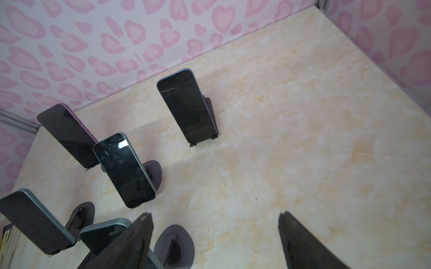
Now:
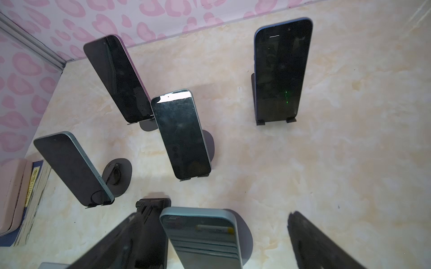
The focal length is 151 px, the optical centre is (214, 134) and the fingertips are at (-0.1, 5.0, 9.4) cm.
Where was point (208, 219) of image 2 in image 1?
[111, 228]
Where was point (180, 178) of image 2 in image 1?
[131, 207]
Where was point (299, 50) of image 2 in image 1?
[191, 89]
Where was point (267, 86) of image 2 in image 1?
[183, 117]
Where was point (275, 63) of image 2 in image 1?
[180, 100]
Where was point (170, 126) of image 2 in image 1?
[112, 165]
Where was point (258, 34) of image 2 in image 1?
[158, 85]
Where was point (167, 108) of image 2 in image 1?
[107, 151]
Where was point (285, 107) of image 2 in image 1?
[206, 128]
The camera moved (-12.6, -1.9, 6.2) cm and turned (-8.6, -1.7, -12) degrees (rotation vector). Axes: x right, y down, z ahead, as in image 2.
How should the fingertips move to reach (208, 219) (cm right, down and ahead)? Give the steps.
Match in image 1: (111, 228)
Lens distortion: small
Without the rotation = (111, 228) rotated by (8.6, 1.7, 12) degrees = (110, 177)
Disparity in x = 110 − 208 = -98 px
Pixels from centre = 110 − 214 = -104 px
Depth = (focal length × move right − pixels from centre × move ahead) / disparity = (151 × (-12.6) − (-104) × 6.2) / (-98) = (-1902.6 − (-644.8)) / (-98) = -1257.8 / (-98) = 12.8 cm
Right of the camera ≈ -0.5 cm
Down from the camera ≈ 6.7 cm
From the fingertips = (right, down, depth) − fingertips = (-0.5, 6.7, 12.8) − (-0.1, 5.0, 9.4) = (-0.4, 1.7, 3.4) cm
Between the fingers? no
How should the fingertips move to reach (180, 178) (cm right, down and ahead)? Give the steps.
Match in image 1: (131, 207)
Lens distortion: small
Without the rotation = (131, 207) rotated by (8.6, 1.7, 12) degrees = (130, 163)
Disparity in x = 130 − 180 = -50 px
Pixels from centre = 130 − 214 = -84 px
Depth = (focal length × move right − pixels from centre × move ahead) / disparity = (151 × (-12.6) − (-84) × 6.2) / (-50) = (-1902.6 − (-520.8)) / (-50) = -1381.8 / (-50) = 27.6 cm
Right of the camera ≈ -6.2 cm
Down from the camera ≈ 7.5 cm
From the fingertips = (right, down, depth) − fingertips = (-6.2, 7.5, 27.6) − (-0.1, 5.0, 9.4) = (-6.1, 2.5, 18.2) cm
Between the fingers? no
